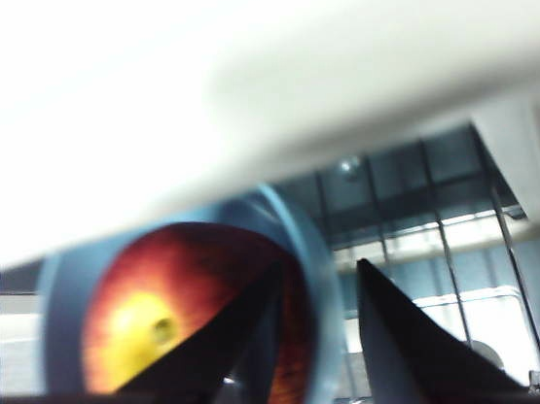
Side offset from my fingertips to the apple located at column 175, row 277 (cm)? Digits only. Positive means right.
-4

